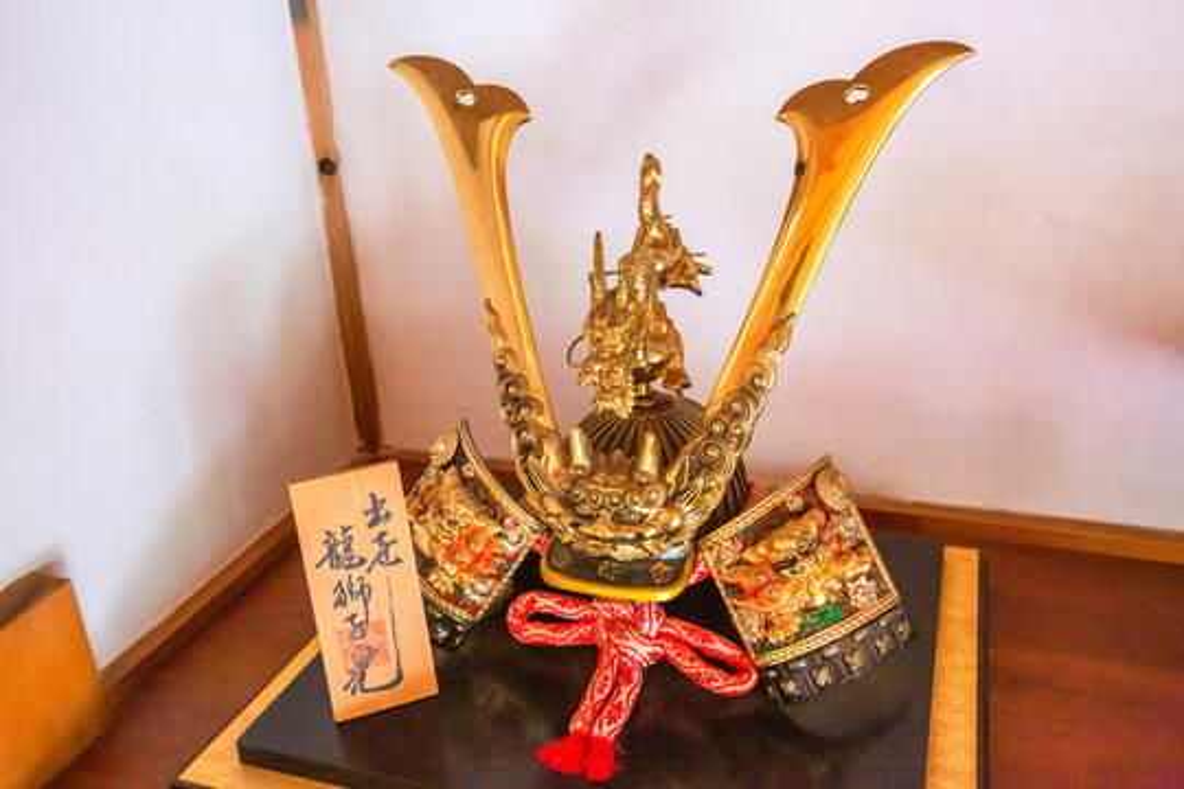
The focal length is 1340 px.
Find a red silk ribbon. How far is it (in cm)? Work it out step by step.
Location: (621, 667)
Edge pixels: (514, 636), (746, 654)
Span in the image = √((746 − 514)² + (654 − 636)²) = 233 px
True span ≈ 14.4 cm
Distance = focal length × true span / span in the image = 1340 × 14.4 / 233 = 82.8 cm
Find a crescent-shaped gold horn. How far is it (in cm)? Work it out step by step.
Location: (799, 248)
Edge pixels: (689, 533), (904, 47)
Span in the image = √((904 − 689)² + (533 − 47)²) = 531 px
True span ≈ 30.4 cm
Distance = focal length × true span / span in the image = 1340 × 30.4 / 531 = 76.7 cm
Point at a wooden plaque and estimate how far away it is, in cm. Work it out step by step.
Location: (365, 590)
Edge pixels: (345, 472), (384, 709)
Span in the image = √((384 − 345)² + (709 − 472)²) = 240 px
True span ≈ 14.4 cm
Distance = focal length × true span / span in the image = 1340 × 14.4 / 240 = 80.4 cm
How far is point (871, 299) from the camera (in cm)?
100.0
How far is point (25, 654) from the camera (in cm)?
81.3
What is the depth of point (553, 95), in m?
1.008
